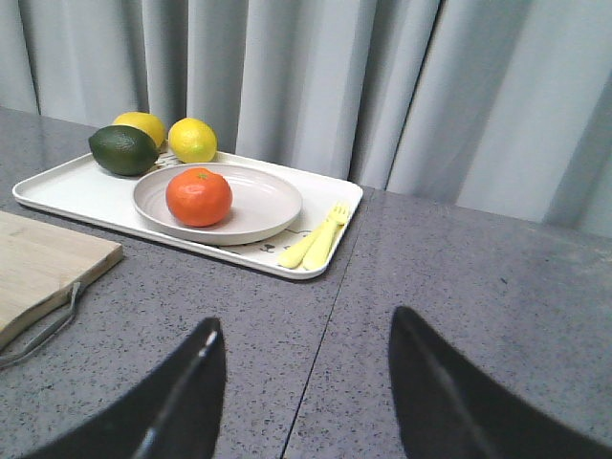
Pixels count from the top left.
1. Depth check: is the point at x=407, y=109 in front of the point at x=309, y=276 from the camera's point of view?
no
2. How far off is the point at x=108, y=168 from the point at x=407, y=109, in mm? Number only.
414
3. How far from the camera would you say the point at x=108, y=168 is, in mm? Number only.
619
